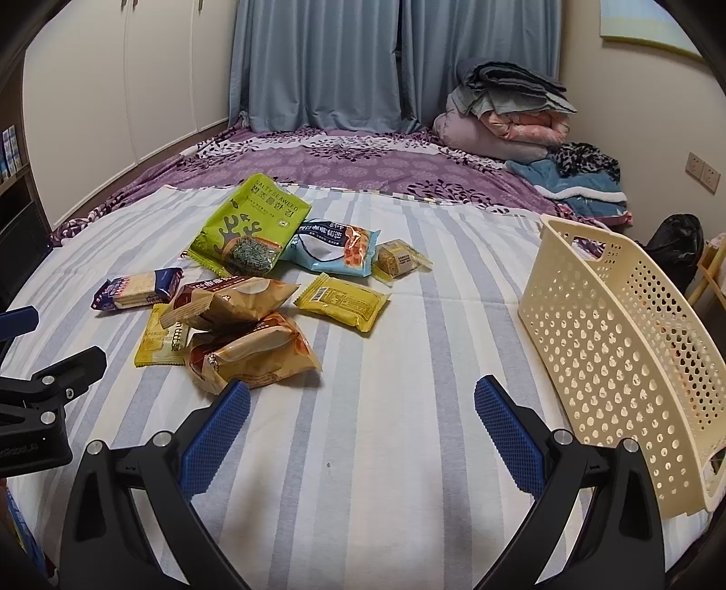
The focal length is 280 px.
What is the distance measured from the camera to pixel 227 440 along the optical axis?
0.271ft

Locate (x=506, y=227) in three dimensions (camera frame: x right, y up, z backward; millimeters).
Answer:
(278, 138, -476)

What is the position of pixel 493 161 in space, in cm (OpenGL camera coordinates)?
(62.4, 65.2, -110.0)

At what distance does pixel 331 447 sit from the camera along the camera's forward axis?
16.0 cm

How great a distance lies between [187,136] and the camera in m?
0.939

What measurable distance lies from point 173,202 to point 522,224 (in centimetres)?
93.2

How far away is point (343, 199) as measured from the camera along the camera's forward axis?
63.3cm

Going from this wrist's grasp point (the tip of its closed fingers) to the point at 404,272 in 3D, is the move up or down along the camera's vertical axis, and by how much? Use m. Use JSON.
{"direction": "up", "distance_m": 0.066}

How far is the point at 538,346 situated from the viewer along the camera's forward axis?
0.221m

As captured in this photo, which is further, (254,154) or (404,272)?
(254,154)

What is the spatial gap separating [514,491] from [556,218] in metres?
0.238

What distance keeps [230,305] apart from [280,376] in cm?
6.2

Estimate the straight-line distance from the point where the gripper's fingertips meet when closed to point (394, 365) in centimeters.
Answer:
8.8

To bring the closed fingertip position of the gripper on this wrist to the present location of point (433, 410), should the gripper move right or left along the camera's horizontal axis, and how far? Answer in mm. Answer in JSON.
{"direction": "right", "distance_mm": 50}

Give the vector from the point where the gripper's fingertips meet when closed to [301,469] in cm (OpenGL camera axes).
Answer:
(-3.8, -6.8, -1.7)

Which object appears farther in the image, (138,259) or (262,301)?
(138,259)

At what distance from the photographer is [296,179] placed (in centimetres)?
74.0

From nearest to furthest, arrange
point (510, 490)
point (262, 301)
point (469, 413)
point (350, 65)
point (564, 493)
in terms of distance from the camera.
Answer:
1. point (564, 493)
2. point (510, 490)
3. point (469, 413)
4. point (262, 301)
5. point (350, 65)

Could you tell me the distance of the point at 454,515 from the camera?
12.4 centimetres

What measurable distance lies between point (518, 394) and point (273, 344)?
7.59 inches

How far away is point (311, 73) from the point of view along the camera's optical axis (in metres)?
1.097

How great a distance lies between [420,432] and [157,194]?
35.58 inches

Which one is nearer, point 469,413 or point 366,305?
point 469,413

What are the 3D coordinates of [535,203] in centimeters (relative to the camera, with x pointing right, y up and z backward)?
(60.2, 33.2, -79.3)

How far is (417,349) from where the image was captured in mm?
226

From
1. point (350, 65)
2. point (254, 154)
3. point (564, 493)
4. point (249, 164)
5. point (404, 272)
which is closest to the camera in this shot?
point (564, 493)

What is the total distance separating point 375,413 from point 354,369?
0.132 ft
